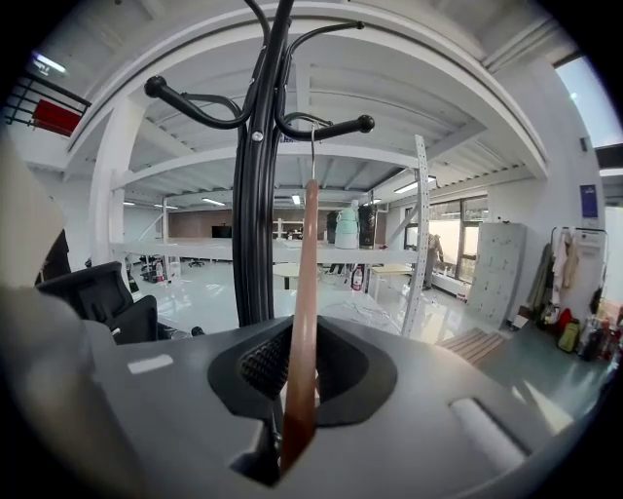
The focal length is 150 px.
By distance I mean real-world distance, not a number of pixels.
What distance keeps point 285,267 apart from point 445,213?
4.24 metres

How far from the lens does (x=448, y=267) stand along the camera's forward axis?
307.2 cm

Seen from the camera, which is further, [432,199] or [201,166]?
[432,199]

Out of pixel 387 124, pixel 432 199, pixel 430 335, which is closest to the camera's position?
pixel 387 124

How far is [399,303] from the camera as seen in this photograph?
275.2 cm

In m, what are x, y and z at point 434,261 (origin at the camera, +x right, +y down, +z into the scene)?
(3.129, 0.439, 3.093)

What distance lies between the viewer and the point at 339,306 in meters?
0.91

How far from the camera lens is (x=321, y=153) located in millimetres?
523

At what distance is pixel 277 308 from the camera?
0.87m

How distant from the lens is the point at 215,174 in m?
0.72

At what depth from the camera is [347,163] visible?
25.44 inches

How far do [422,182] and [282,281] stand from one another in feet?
8.34

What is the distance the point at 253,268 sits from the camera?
0.513ft

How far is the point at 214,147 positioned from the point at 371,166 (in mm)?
2528

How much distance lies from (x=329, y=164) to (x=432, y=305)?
346.0cm

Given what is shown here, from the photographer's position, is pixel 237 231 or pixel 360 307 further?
pixel 360 307

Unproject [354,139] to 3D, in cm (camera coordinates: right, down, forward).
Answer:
(61.5, -148.2, 179.1)

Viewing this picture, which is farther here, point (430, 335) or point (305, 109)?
point (430, 335)

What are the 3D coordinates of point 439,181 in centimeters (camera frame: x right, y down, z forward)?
(296.8, -145.2, 262.5)

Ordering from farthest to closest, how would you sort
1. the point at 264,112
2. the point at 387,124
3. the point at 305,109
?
the point at 387,124, the point at 305,109, the point at 264,112

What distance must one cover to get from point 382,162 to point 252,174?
0.60 meters

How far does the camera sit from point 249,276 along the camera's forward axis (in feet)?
0.51

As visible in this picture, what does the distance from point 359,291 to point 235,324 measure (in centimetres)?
88.2
